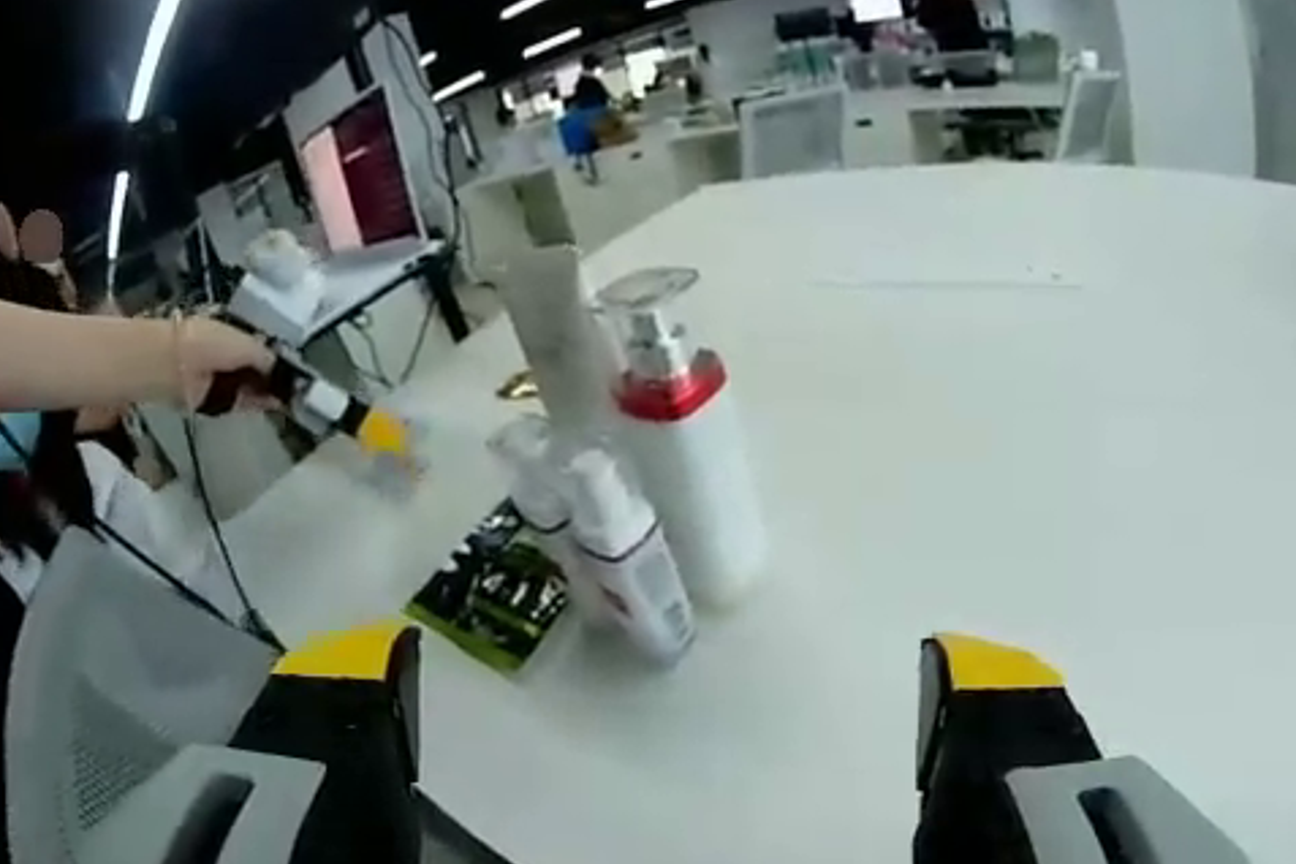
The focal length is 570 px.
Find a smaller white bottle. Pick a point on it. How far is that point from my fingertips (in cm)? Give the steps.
Where the fingertips would meet: pixel (690, 600), depth ≈ 12.8 cm
Smaller white bottle: pixel (620, 539), depth ≈ 21.3 cm
Ahead = object depth - fingertip depth = 21.3 - 12.8 = 8.5 cm
Right of the fingertips ≈ -2.0 cm
Down from the fingertips ≈ 1.1 cm
Straight-line distance = √(ahead² + right² + down²) = √(8.5² + (-2.0)² + 1.1²) = 8.8 cm
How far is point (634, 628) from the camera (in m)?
0.235
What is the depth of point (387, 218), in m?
0.756
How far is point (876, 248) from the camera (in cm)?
64.8
